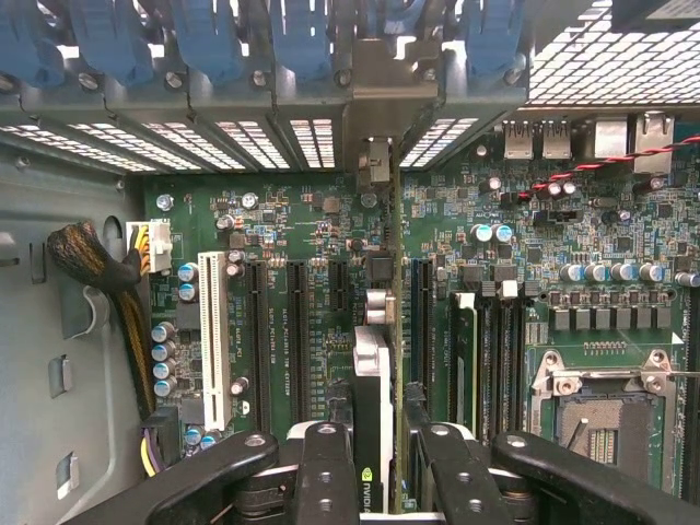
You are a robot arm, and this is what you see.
point <626, 430> or point <630, 168> nearer to camera
Answer in a sentence. Between point <630, 168> and point <626, 430>, the nearer to the camera turns out to be point <630, 168>.
How far does the camera sit from the motherboard at pixel <296, 234>? Use cm. No need to be exact. Answer in a sentence. Looking through the camera, the motherboard at pixel <296, 234> is about 21 centimetres away.
Guess how far point <36, 266> is from the lens. Use cm. No need to be exact. Answer in a sentence. The distance between the lens and point <36, 266> is 15 centimetres.
Work out how far point <313, 321> is from the camera's viewpoint. Use cm. No need to be exact. Answer in a sentence. Seen from the camera, point <313, 321> lies at a depth of 22 centimetres.
Is point <322, 330> less than 50 centimetres out from the lens? True or false? True
At what distance from the camera does point <474, 62> appear? Use cm. No need to be exact. Answer in a sentence. From the viewpoint of this photo, point <474, 62> is 10 centimetres away.
